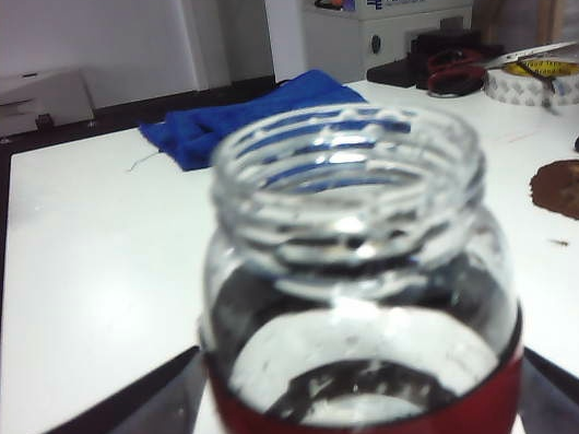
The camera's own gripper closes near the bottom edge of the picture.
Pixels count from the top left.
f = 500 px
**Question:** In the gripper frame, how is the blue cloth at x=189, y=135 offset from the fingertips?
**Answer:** Left 142 mm, down 83 mm, forward 365 mm.

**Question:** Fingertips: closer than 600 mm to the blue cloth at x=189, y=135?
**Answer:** Yep.

